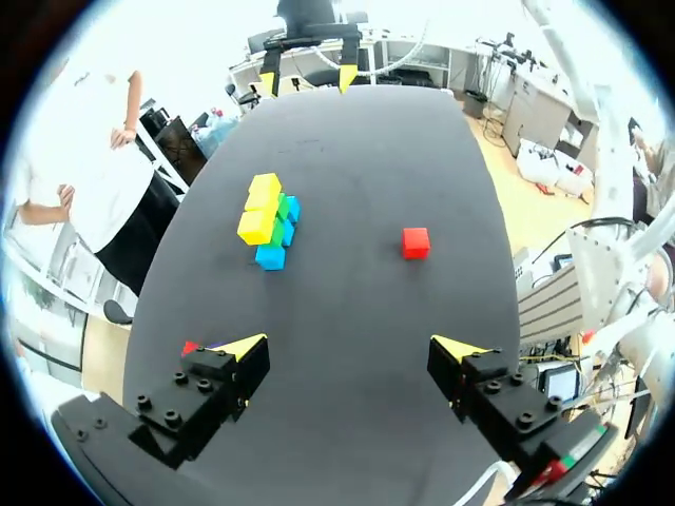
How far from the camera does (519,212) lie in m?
1.14

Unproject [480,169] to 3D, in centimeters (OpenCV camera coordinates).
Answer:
(26.1, -17.4, 35.5)

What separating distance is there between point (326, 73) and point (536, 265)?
1.78 meters

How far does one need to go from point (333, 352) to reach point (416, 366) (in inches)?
3.87

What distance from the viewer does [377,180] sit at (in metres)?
0.36

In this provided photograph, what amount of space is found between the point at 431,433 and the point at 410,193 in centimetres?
34.7

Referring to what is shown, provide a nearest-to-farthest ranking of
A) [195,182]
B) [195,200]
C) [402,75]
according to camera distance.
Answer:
[195,200]
[195,182]
[402,75]

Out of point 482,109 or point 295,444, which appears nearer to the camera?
point 295,444

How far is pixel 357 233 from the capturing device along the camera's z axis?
0.32 m

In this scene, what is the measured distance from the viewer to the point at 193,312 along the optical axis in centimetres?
28.6

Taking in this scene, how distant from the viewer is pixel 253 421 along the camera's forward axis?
20.8 cm

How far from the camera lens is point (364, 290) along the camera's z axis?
27.7 centimetres

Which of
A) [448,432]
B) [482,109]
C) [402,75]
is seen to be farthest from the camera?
[402,75]

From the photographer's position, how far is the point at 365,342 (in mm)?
247

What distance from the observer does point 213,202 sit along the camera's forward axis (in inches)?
15.54

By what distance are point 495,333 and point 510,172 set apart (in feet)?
5.70

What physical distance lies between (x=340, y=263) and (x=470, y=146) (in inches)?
15.34

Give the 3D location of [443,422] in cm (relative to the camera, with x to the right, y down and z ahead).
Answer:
(11.2, 19.2, 18.8)

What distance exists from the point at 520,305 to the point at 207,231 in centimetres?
85.7

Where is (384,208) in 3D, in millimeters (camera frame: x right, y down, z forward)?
(56, -76, 332)

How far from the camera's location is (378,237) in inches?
12.20

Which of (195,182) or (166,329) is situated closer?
(166,329)

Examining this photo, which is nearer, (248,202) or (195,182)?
(248,202)
